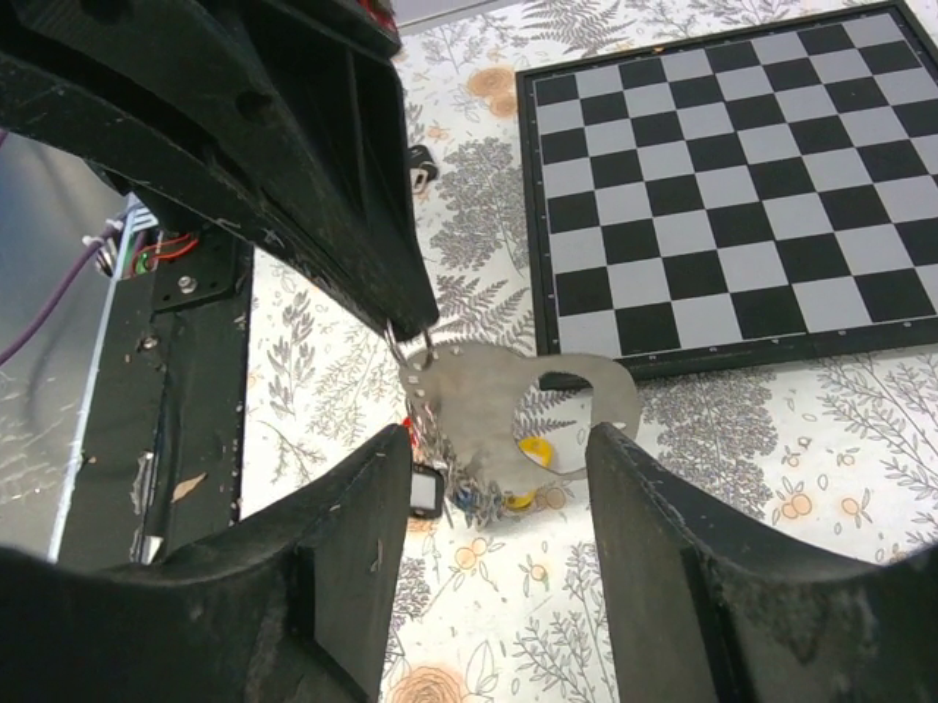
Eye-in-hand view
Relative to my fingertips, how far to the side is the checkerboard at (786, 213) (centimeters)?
The left/right displacement of the checkerboard at (786, 213) relative to the tool tip is 18.7 cm to the right.
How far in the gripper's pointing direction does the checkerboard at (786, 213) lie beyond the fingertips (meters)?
Along the gripper's pointing direction, the checkerboard at (786, 213) lies ahead of the fingertips by 0.257 m.
